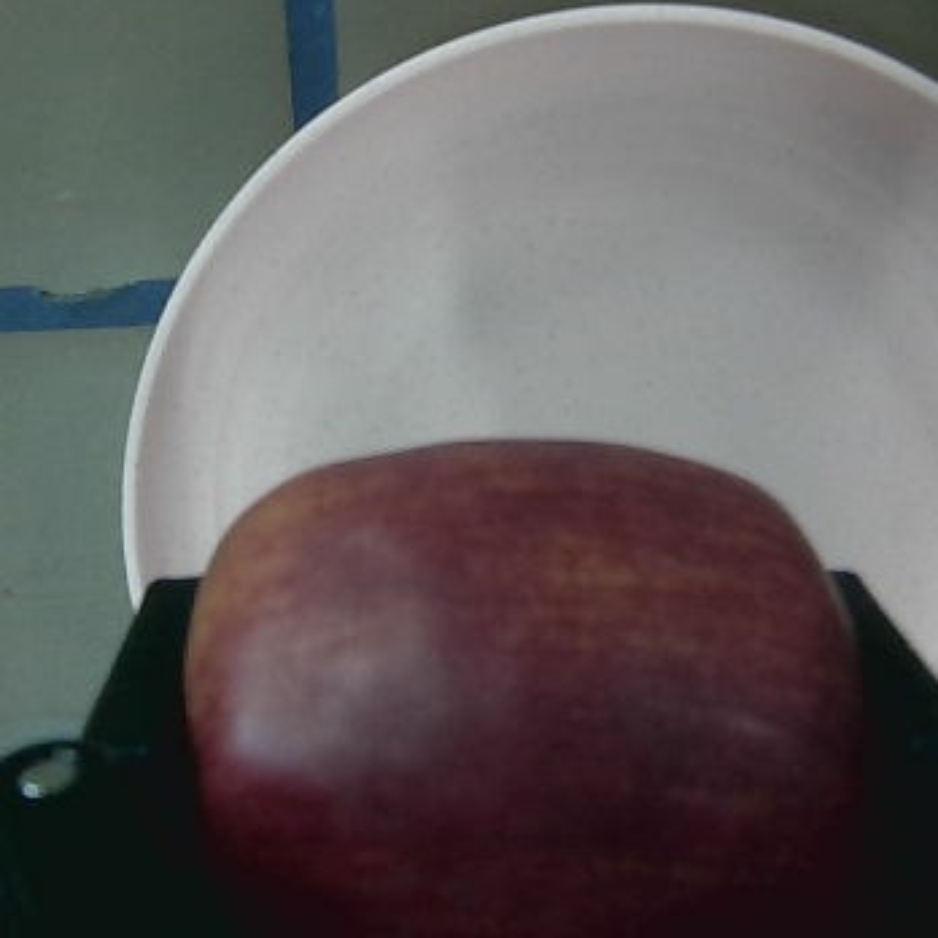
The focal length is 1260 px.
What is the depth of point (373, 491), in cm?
13.2
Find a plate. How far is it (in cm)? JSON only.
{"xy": [702, 233], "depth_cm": 25.0}
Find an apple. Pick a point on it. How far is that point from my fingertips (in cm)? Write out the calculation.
Where the fingertips would meet: pixel (501, 634), depth ≈ 15.9 cm
Apple: pixel (524, 696), depth ≈ 11.5 cm
Ahead = object depth - fingertip depth = 11.5 - 15.9 = -4.4 cm
Right of the fingertips ≈ -0.1 cm
Down from the fingertips ≈ -0.5 cm
Straight-line distance = √(ahead² + right² + down²) = √((-4.4)² + (-0.1)² + (-0.5)²) = 4.4 cm
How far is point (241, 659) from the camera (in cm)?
12.2
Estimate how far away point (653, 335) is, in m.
0.256
